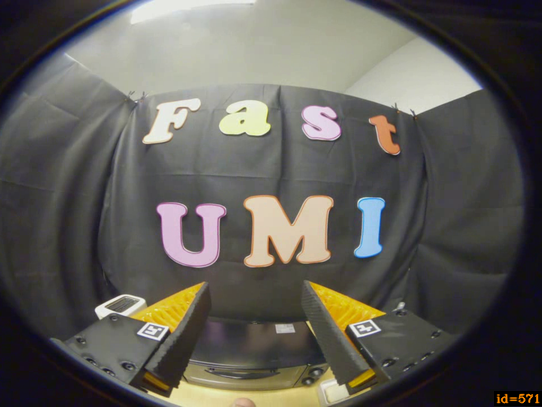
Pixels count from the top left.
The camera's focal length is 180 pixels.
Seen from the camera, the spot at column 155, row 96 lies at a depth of 75.4 cm.
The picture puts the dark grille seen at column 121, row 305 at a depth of 39.2 cm.
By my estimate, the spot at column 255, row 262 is 68.3 cm from the camera.
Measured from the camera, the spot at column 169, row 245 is 65.6 cm away.
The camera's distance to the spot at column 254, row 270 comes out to 68.3 cm.
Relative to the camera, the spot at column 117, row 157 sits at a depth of 65.9 cm.
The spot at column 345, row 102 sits 85.1 cm from the camera.
